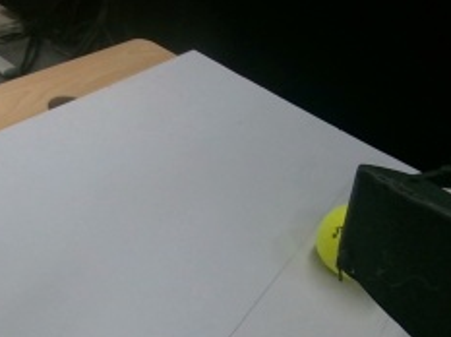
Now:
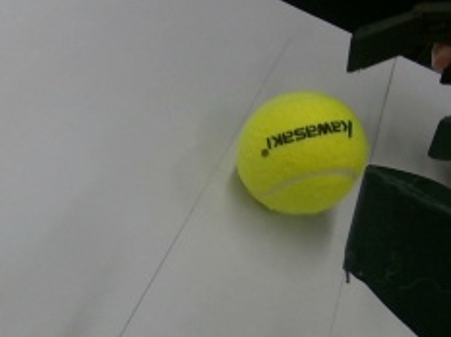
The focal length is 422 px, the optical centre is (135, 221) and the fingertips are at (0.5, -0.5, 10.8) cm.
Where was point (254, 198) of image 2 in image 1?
[326, 266]
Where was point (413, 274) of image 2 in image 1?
[403, 272]
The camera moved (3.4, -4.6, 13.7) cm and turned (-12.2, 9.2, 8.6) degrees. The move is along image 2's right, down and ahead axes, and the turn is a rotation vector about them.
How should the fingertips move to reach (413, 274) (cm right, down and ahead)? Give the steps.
Match in image 1: (403, 272)
Lens distortion: small
With the camera's turn undone = (403, 272) rotated by (12.2, -9.2, -8.6) degrees = (315, 149)
Disparity in y = 149 − 274 = -125 px
Pixels from centre = 149 − 221 = -72 px
Depth = (focal length × move down − pixels from centre × move ahead) / disparity = (422 × (-4.6) − (-72) × 13.7) / (-125) = (-1941.2 − (-986.4)) / (-125) = -954.8 / (-125) = 7.6 cm
Right of the camera = (x − centre x) × depth / focal length = (413 − 135) × 7.6 / 422 = 5.0 cm
Down from the camera = (y − centre y) × depth / focal length = (274 − 221) × 7.6 / 422 = 1.0 cm
Offset = (right, down, depth) − fingertips = (5.0, 1.0, 7.6) − (0.5, -0.5, 10.8) = (4.5, 1.5, -3.2) cm
If I closed now, would that point be between the fingertips? maybe
